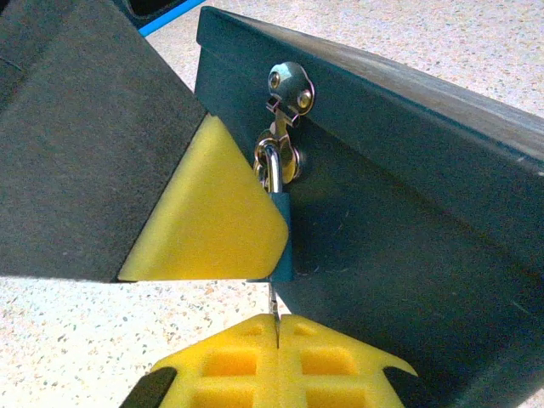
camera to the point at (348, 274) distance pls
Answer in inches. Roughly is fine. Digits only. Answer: 3
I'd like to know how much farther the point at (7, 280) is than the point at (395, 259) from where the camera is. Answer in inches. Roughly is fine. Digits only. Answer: 8
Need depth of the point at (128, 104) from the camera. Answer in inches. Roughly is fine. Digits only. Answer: 2
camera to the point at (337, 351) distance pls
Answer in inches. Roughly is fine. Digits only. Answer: 3
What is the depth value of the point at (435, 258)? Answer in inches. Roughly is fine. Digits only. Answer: 3
